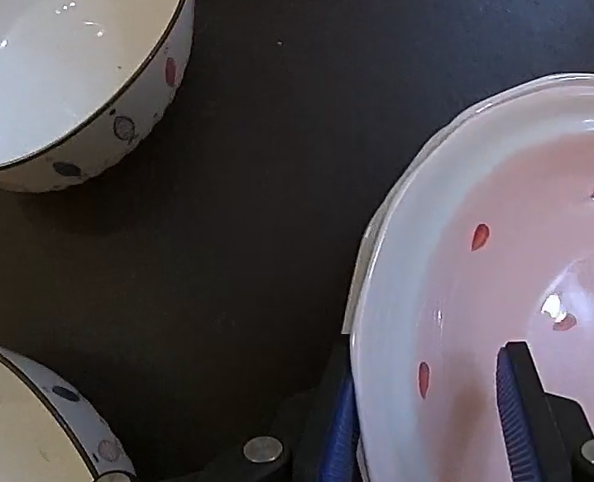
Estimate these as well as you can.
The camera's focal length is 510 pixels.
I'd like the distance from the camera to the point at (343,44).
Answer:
0.194 m.
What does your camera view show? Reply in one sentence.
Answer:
My two black gripper fingers with blue ribbed pads are at the rim of a pink and white dish with red marks, and two patterned bowls are partly visible on the left of a dark surface.
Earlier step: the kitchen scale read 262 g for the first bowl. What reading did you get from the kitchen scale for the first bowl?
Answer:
The kitchen scale read 262 g for the first bowl.
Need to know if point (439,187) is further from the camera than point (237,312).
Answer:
No.
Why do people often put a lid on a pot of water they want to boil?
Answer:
A lid keeps heat and steam in, so the water boils sooner.
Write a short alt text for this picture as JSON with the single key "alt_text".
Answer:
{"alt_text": "Robot gripper at the edge of a pink and white dish on a dark surface, with two patterned bowls to the left"}
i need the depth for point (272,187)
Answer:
0.182 m.
